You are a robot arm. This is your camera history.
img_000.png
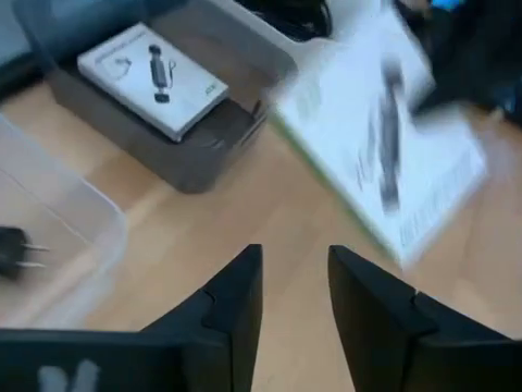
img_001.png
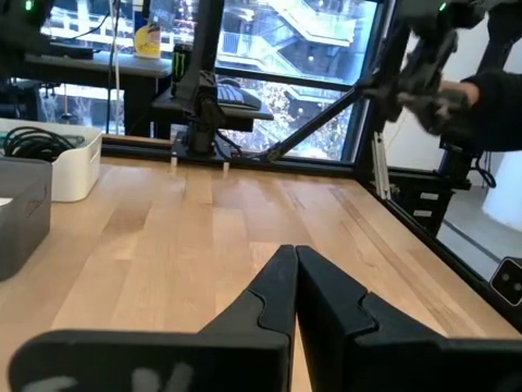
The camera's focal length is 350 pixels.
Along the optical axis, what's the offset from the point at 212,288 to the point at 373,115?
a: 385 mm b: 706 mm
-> a: 385 mm
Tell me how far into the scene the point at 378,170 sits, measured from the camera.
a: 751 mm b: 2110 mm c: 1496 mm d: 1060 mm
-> a: 751 mm
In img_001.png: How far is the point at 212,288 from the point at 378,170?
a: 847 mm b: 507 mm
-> b: 507 mm
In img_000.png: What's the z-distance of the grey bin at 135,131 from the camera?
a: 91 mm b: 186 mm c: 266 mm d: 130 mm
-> c: 266 mm
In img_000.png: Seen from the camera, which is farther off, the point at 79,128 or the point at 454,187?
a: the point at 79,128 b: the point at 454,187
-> a: the point at 79,128
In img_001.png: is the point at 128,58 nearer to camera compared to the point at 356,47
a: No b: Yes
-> b: Yes
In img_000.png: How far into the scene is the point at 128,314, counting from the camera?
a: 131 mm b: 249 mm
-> b: 249 mm
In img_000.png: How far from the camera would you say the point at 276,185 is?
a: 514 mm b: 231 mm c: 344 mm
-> c: 344 mm
